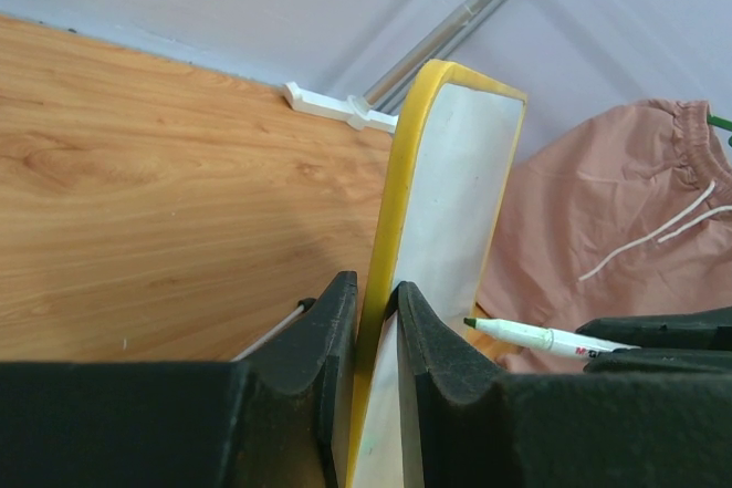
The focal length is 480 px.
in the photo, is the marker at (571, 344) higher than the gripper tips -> No.
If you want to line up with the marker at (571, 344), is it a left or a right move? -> Right.
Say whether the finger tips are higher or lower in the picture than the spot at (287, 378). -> Higher.
